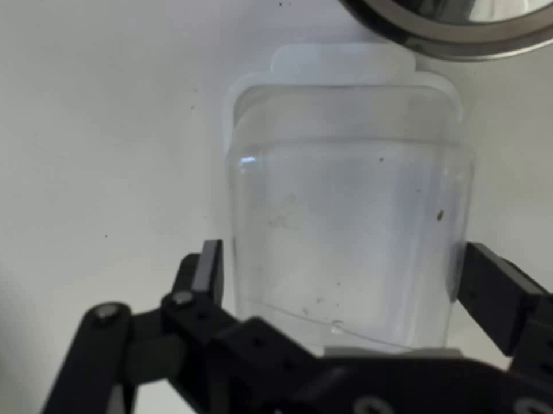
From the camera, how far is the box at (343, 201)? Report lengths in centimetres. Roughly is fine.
21 cm
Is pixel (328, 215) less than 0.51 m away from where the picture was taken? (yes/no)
Yes
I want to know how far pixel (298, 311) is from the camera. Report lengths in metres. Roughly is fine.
0.24 m
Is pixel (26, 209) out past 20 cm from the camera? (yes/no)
Yes
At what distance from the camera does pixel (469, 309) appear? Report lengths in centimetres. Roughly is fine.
15 cm
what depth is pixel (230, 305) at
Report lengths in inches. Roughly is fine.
10 in
